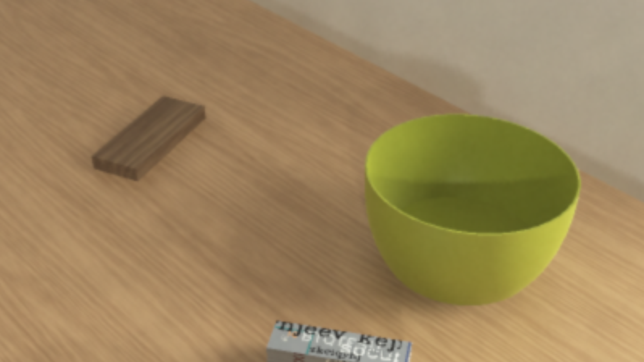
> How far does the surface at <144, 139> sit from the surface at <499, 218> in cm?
23.2
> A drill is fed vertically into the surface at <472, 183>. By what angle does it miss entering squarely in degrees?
69
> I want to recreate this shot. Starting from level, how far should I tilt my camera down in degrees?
35
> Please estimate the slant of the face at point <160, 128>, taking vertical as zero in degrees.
90
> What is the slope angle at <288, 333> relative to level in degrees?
0
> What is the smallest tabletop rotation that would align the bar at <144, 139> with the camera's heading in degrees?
23
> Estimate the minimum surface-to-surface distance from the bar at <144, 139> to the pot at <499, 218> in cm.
15.2
